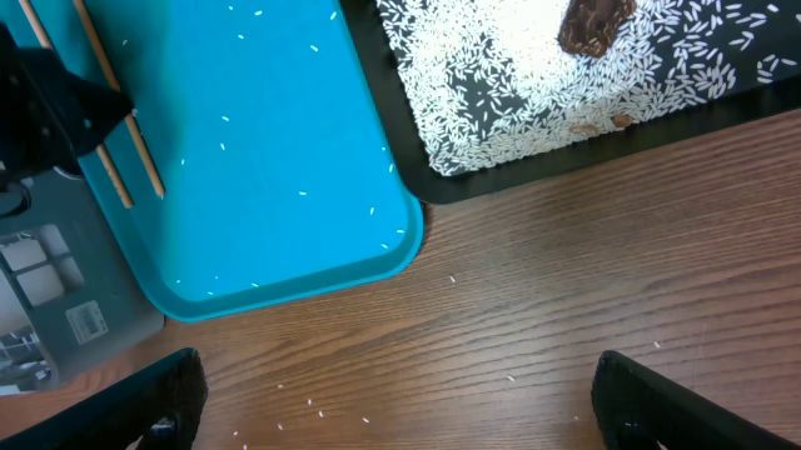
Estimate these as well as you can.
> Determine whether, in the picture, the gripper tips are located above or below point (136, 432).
above
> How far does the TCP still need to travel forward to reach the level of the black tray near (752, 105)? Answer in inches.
5.9
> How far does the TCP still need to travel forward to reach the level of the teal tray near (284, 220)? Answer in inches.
9.3
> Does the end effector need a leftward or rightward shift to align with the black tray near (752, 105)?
right
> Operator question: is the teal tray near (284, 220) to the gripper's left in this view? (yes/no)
yes
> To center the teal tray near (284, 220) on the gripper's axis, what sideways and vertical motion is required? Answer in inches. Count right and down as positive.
-3.7, 2.6
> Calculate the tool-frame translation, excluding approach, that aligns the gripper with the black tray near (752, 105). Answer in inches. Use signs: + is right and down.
7.4, -1.5
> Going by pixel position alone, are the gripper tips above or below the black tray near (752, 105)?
below
